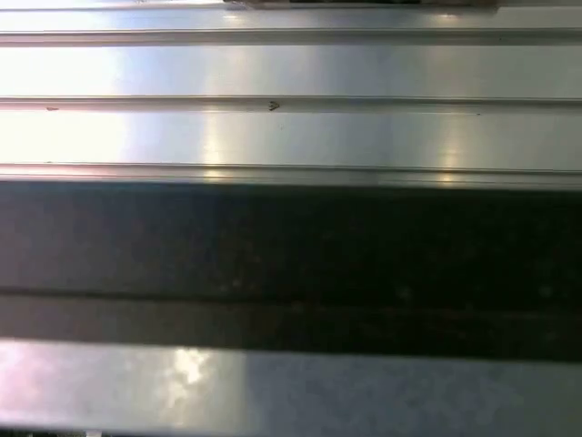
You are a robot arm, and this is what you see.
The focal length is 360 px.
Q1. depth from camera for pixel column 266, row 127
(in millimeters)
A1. around 209mm

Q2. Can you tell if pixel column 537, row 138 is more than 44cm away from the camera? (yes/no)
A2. no

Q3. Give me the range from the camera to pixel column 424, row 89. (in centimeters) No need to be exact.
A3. around 20cm

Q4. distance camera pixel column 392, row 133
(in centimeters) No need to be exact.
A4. around 20cm

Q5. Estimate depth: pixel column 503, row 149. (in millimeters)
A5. around 198mm

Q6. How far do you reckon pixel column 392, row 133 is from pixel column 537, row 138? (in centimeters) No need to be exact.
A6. around 8cm

